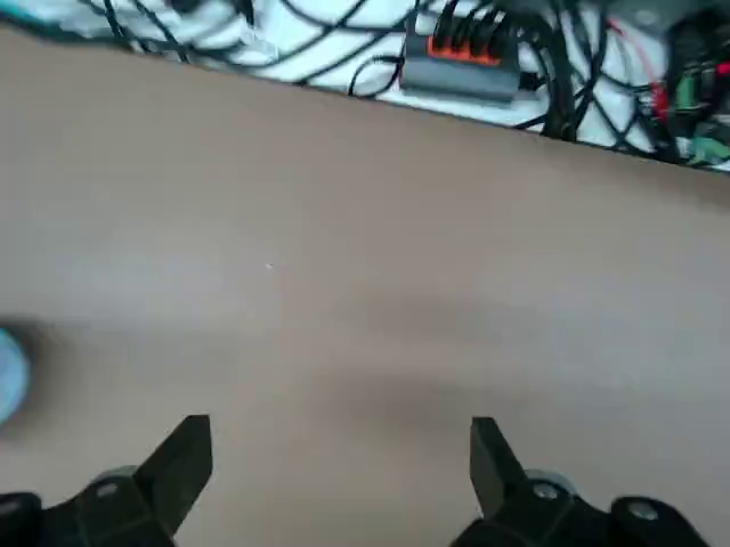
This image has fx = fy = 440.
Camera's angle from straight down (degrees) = 5°
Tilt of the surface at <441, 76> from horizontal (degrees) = 7°
